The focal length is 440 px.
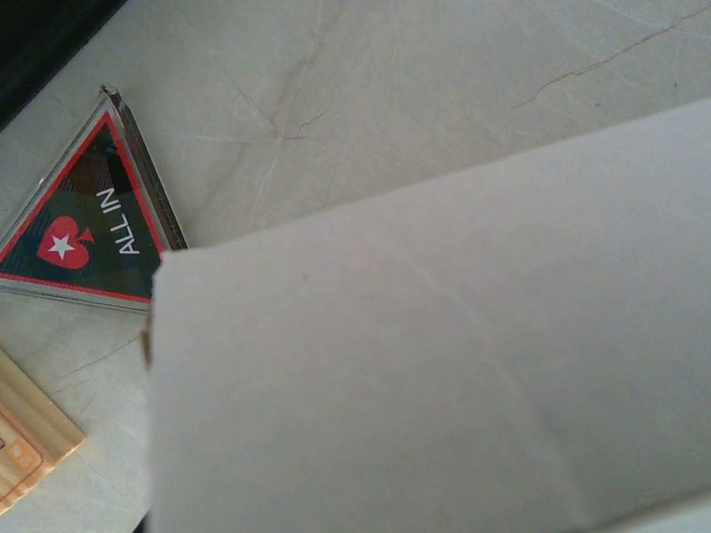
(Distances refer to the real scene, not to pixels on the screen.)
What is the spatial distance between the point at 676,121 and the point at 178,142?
0.139 meters

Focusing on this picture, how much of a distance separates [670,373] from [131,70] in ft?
0.513

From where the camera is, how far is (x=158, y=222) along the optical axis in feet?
0.396

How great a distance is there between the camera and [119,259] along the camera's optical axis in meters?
0.122

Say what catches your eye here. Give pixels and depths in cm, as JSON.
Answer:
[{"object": "wooden block", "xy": [22, 445], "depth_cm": 12.0}]

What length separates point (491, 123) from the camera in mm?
122

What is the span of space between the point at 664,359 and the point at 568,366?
0.072ft

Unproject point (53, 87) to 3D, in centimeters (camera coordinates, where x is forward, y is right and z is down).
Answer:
(12.5, -8.5, -5.2)

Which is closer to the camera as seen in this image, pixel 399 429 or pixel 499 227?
pixel 399 429

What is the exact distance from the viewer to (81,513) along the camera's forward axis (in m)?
0.137

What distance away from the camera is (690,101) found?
11.9cm

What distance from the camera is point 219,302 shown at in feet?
0.350

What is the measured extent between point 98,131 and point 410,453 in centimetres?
11.4

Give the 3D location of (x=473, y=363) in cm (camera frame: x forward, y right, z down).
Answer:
(9.0, 2.6, 2.0)

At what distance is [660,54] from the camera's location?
0.118 meters

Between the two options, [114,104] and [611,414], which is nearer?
[611,414]

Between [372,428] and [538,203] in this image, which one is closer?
[372,428]

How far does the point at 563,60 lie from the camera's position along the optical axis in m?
0.119
